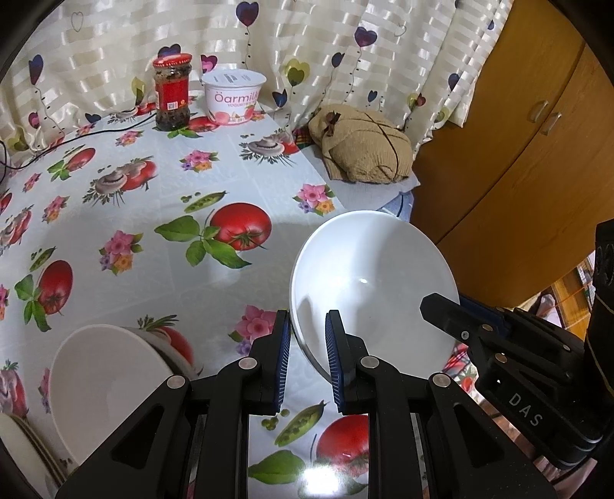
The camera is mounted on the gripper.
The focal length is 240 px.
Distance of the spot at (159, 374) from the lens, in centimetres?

10.6

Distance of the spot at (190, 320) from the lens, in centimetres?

18.5

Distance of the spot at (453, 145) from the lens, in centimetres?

64.5

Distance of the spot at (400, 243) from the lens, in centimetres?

15.7

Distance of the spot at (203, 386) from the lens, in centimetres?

6.8

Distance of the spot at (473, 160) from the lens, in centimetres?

60.3

